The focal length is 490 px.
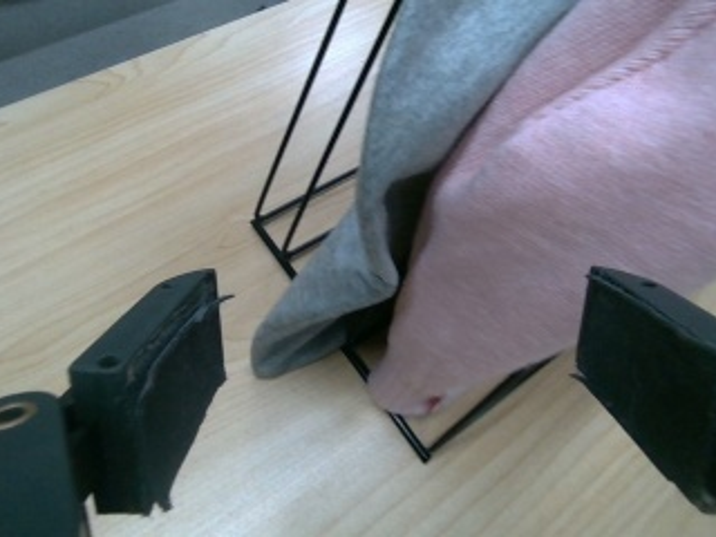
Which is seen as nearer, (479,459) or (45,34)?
(479,459)

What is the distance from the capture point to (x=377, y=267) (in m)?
0.151

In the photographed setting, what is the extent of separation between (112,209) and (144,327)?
0.243 meters

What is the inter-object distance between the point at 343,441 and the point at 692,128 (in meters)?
0.180

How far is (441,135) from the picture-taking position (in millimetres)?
133

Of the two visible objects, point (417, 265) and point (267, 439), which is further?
point (267, 439)

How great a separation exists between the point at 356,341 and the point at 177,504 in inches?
4.27

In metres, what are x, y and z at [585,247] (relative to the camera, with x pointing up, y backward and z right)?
(0.005, -0.125, 0.058)

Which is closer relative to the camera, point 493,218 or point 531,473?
point 493,218

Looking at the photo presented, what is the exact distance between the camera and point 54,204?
0.934 feet

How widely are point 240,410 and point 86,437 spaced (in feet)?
0.562

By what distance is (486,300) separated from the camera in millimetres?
149

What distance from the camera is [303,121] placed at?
0.330 meters

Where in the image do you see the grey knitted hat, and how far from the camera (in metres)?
[412, 146], 0.126 metres

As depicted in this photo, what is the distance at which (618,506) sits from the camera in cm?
21.5

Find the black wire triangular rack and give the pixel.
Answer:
(323, 162)

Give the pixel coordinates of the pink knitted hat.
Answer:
(616, 168)

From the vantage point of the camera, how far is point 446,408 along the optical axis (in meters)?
0.233

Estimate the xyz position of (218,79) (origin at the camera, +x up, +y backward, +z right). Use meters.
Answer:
(0.137, -0.349, -0.101)

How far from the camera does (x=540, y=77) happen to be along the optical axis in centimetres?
12.9
